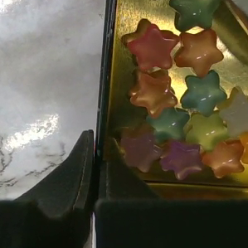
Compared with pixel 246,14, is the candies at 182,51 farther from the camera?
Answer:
Yep.
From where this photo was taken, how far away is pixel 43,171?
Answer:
18.0 centimetres, roughly.
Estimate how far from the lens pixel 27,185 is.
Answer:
Somewhere near 18.3 centimetres.
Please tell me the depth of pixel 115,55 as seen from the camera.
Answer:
I'd say 14.3 centimetres.
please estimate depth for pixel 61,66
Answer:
It's about 15.6 centimetres away.
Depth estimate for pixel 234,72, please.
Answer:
Roughly 15.0 centimetres from the viewpoint.
